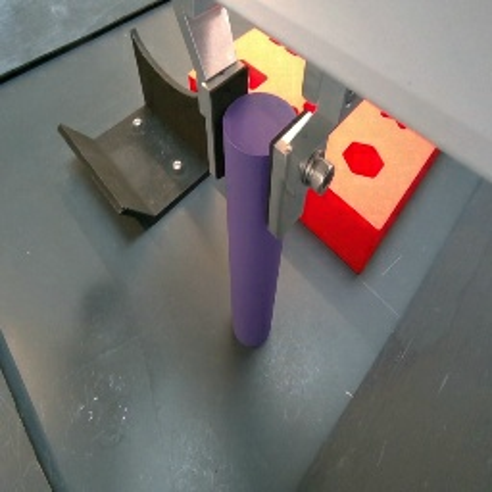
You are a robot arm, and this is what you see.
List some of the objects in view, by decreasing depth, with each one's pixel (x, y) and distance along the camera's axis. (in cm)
1. black curved bracket: [152, 158]; 32.3 cm
2. red and orange block: [379, 162]; 26.7 cm

